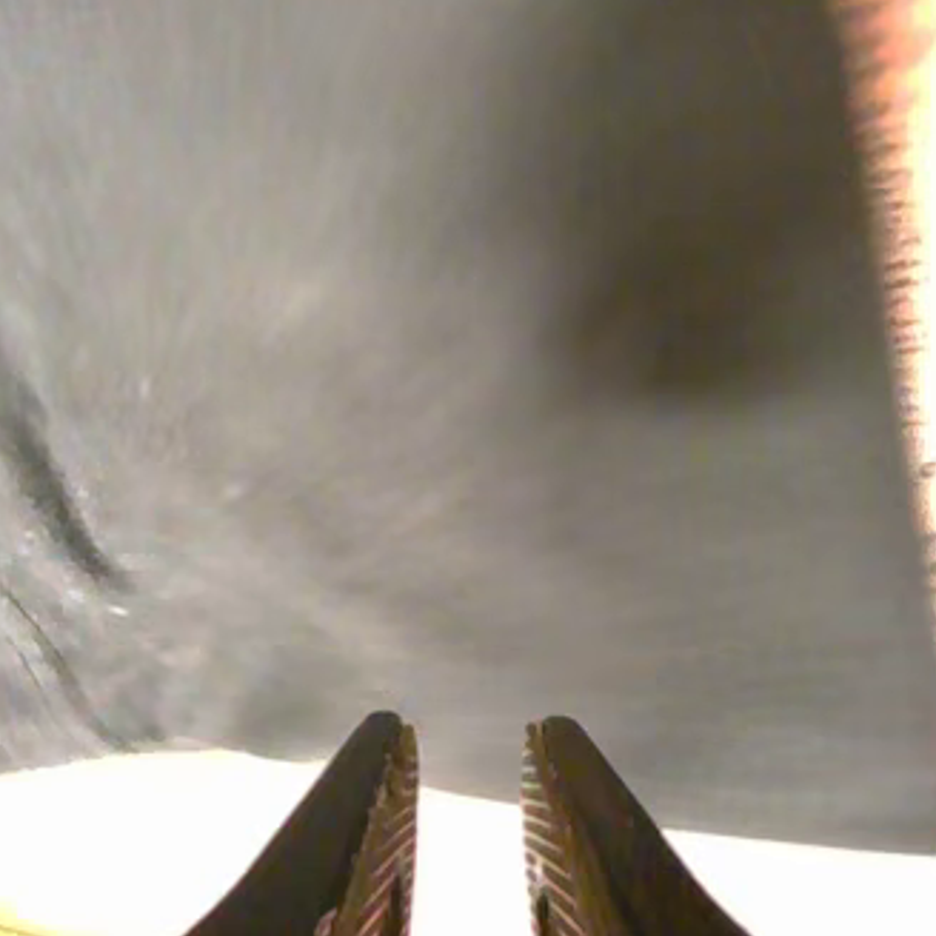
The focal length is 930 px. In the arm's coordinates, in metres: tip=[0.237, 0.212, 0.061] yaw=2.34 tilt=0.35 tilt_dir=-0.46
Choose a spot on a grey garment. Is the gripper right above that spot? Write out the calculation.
Grey garment: pixel (224, 326)
Where the gripper would land: (609, 427)
Error right in the image ~ -0.072 m
Error up in the image ~ 0.006 m
Image right, in the arm's axes = (cos(yaw), sin(yaw)) = (cos(2.34), sin(2.34)) = (-0.696, 0.718)
Image up, in the arm's axes = (-sin(yaw), cos(yaw)) = (-0.718, -0.696)
Move = error right * image right + error up * image up = -0.072 * (-0.696, 0.718) + 0.006 * (-0.718, -0.696) = (0.046, -0.056) m
Target = tip + move = (0.237, 0.212) + (0.046, -0.056) = (0.283, 0.156) m
Distance to move = sqrt(0.046**2 + (-0.056)**2) = 0.072 m
Lined up (within 0.02 m)? 0.072 >= 0.02, so no
